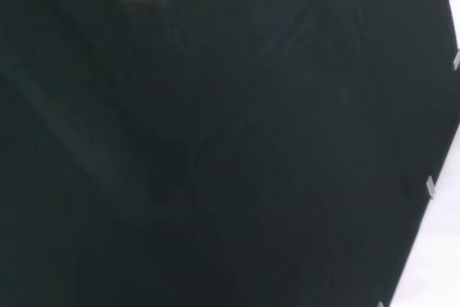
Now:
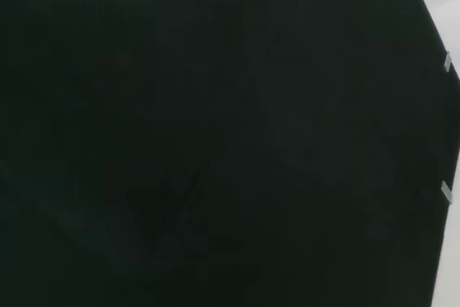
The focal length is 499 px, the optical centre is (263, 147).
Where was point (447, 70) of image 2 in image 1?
[455, 68]
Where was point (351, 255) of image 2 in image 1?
[335, 233]
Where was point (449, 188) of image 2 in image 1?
[433, 183]
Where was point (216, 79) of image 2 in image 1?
[245, 37]
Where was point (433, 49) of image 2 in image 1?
[446, 44]
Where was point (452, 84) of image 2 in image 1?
[456, 84]
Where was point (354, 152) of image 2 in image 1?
[357, 134]
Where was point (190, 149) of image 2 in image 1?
[210, 105]
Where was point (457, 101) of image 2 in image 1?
[457, 101]
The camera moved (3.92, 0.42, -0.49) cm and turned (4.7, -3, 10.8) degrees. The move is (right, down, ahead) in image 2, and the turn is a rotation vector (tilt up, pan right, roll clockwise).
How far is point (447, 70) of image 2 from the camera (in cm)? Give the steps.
In image 1: (455, 68)
Lens distortion: small
Corrected for the turn = (455, 68) rotated by (-4.7, 3, -10.8) degrees = (468, 71)
Shift in x = 468 - 447 = 21 px
Pixels from centre = 468 - 263 = 205 px
Depth = (focal length × move right - pixels from centre × move ahead) / shift = (499 × 3.92 - 205 × (-0.49)) / 21 = (1956.08 - (-100.45)) / 21 = 2056.53 / 21 = 97.9 cm
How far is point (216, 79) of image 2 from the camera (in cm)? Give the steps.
In image 1: (245, 37)
Lens distortion: small
Corrected for the turn = (245, 37) rotated by (-4.7, 3, -10.8) degrees = (255, 82)
Shift in x = 255 - 216 = 39 px
Pixels from centre = 255 - 263 = -8 px
Depth = (focal length × move right - pixels from centre × move ahead) / shift = (499 × 3.92 - (-8) × (-0.49)) / 39 = (1956.08 - 3.92) / 39 = 1952.16 / 39 = 50.1 cm
